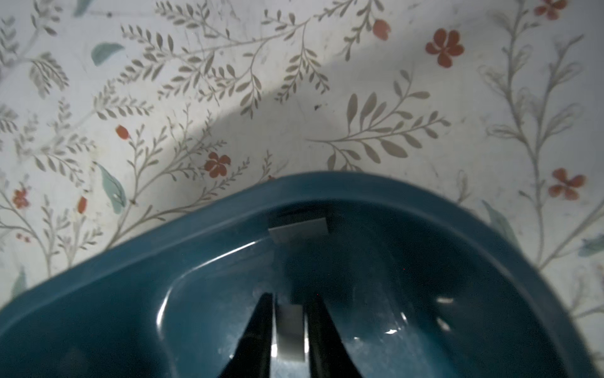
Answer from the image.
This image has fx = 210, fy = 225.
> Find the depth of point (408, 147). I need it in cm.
10.4 centimeters
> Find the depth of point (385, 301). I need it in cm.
10.0 centimeters
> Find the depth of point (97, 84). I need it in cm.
13.1 centimeters
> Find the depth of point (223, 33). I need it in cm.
11.9 centimeters
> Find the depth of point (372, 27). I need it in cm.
10.7 centimeters
